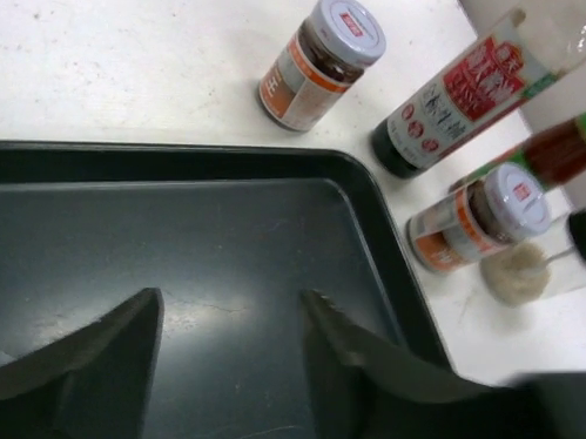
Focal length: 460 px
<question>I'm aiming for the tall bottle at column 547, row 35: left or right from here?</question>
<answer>right</answer>
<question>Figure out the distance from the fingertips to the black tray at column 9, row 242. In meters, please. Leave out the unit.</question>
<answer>0.163</answer>
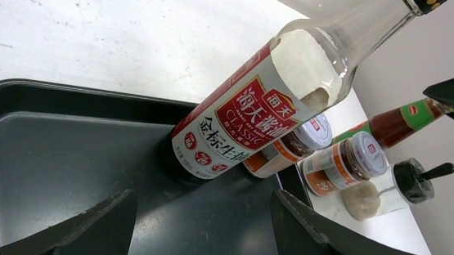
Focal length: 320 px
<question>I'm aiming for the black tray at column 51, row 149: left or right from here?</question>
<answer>left</answer>
